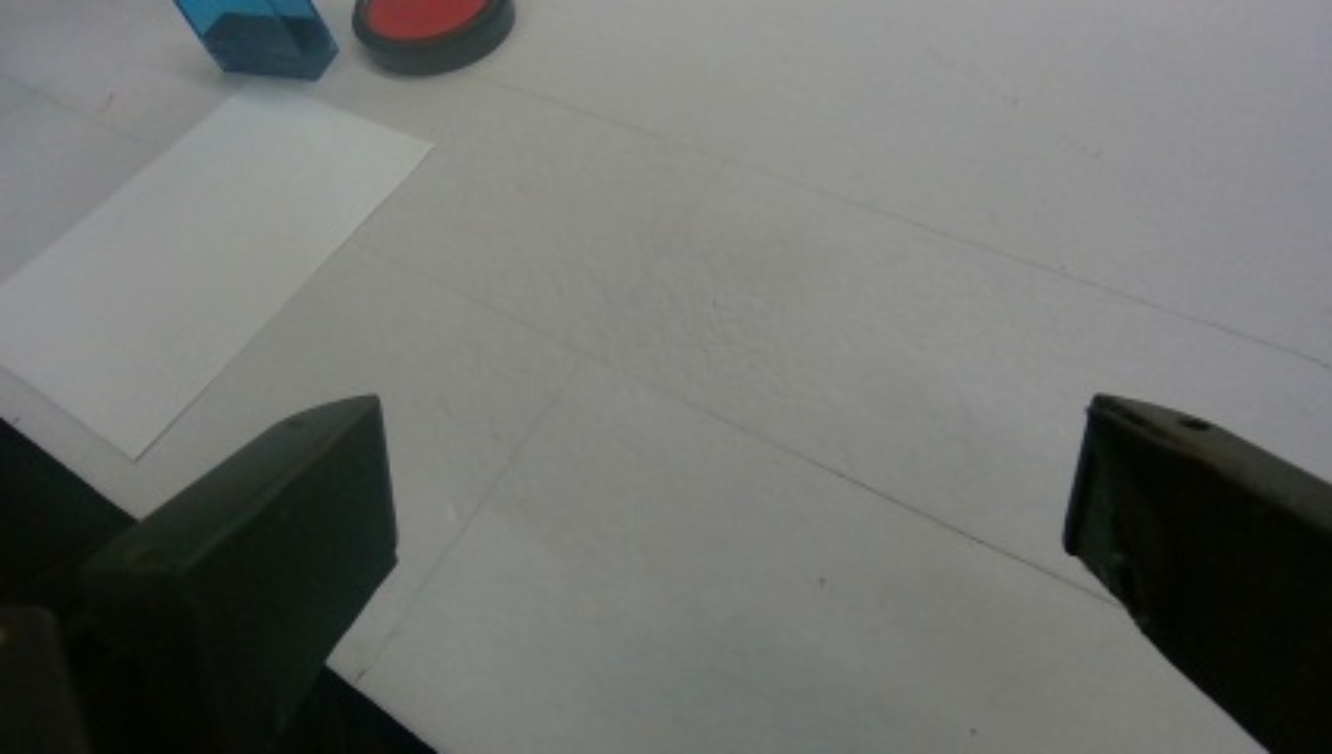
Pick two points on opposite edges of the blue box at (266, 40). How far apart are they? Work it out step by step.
Physical span ~ 5.4 cm
Edges: (202, 40), (331, 40)
Span in pixels = 331 - 202 = 129 px
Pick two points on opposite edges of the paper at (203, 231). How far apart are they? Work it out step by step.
Physical span ~ 14.4 cm
Edges: (48, 395), (321, 108)
Span in pixels = sqrt((321 - 48)**2 + (395 - 108)**2) = 396 px
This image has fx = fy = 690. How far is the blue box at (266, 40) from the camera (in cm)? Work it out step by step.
Distance from the camera = focal length * physical span / span in pixels = 690 * 5.4 / 129 = 28.9 cm
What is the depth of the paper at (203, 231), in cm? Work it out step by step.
Distance from the camera = focal length * physical span / span in pixels = 690 * 14.4 / 396 = 25.1 cm
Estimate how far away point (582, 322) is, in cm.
21.8
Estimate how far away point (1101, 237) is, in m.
0.215
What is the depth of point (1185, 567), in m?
0.072
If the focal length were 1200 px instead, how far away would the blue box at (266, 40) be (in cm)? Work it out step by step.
Distance from the camera = focal length * physical span / span in pixels = 1200 * 5.4 / 129 = 50.2 cm
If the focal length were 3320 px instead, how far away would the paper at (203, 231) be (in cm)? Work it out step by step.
Distance from the camera = focal length * physical span / span in pixels = 3320 * 14.4 / 396 = 120.7 cm
